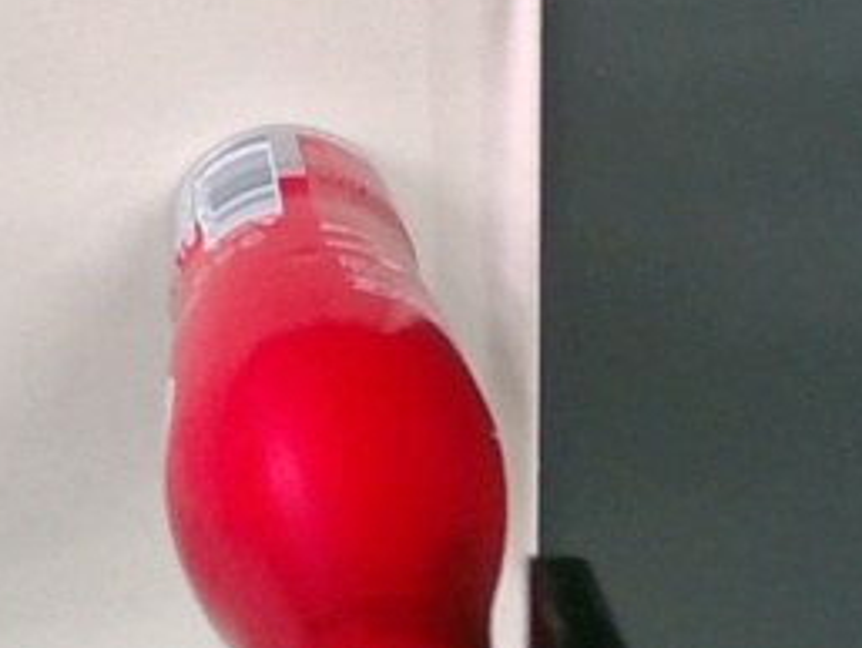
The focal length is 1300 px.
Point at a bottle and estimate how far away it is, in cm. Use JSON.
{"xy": [330, 481], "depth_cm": 16.1}
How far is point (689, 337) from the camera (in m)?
0.322
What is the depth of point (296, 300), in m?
0.193
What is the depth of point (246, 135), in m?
0.286
